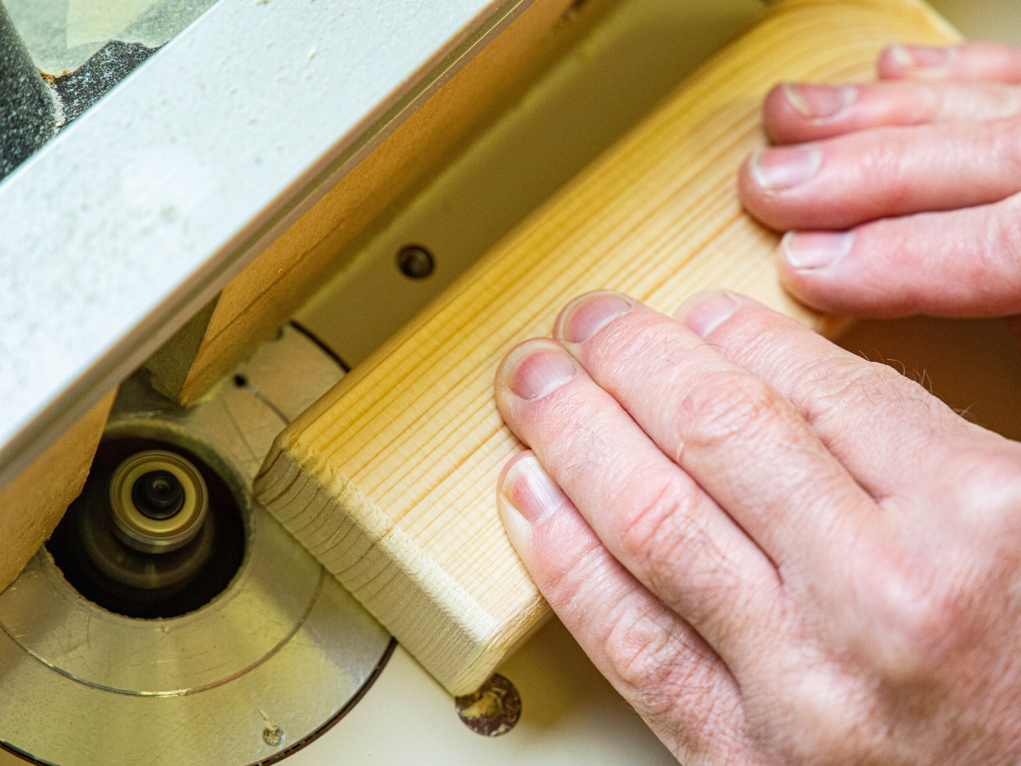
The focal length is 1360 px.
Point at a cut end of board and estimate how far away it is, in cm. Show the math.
Location: (391, 570)
Endpoints: (266, 464), (497, 662)
Span in the image = √((497 − 266)² + (662 − 464)²) = 304 px
Physical span ≈ 6.8 cm
Distance = focal length × physical span ÷ span in the image = 1360 × 6.8 ÷ 304 = 30.4 cm
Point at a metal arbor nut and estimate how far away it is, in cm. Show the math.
Location: (150, 519)
Endpoints: (151, 449), (162, 552)
Span in the image = √((162 − 151)² + (552 − 449)²) = 104 px
Physical span ≈ 2.4 cm
Distance = focal length × physical span ÷ span in the image = 1360 × 2.4 ÷ 104 = 31.4 cm
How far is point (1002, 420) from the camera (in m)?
0.386
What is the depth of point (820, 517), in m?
0.276
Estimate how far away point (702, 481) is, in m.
0.285
